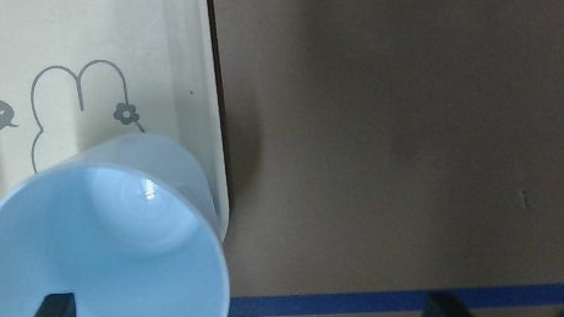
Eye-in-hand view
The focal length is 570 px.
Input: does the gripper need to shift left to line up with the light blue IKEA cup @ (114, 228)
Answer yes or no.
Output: yes
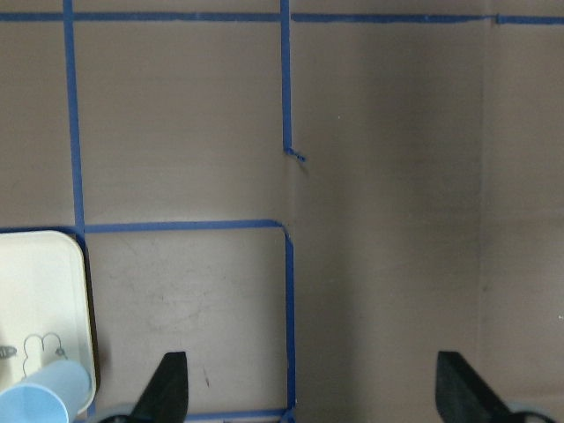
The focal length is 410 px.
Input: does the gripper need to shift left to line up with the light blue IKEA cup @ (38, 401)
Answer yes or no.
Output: yes
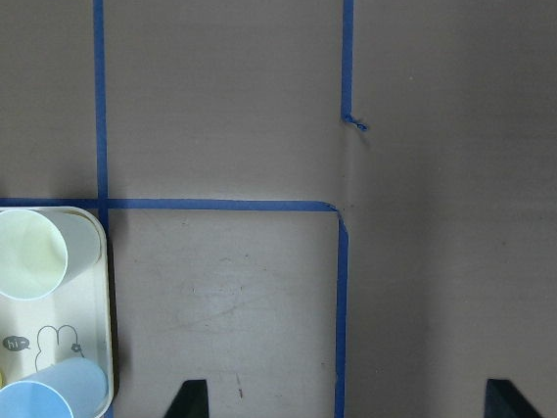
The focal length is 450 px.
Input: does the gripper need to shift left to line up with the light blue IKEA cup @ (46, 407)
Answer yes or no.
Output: yes
